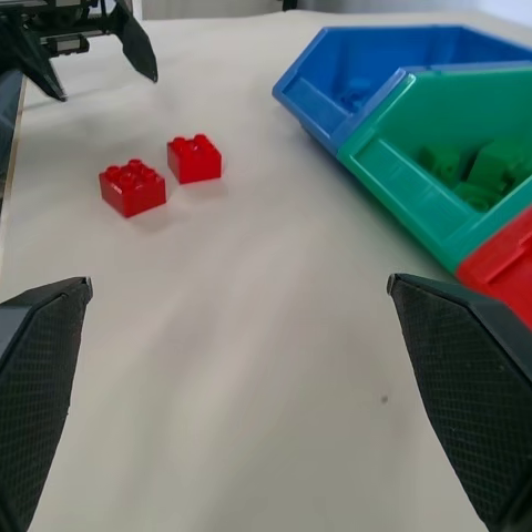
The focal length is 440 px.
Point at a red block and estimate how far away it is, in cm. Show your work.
Location: (131, 187)
Opposite edges: (103, 197), (162, 177)
Size in pixels = √((162 - 103)² + (197 - 177)²) = 62 px
Real size ≈ 3.9 cm
Distance = focal length × real size / size in pixels = 440 × 3.9 / 62 = 27.7 cm
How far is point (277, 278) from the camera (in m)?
0.23
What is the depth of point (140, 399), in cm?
17.3
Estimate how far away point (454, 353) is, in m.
0.08
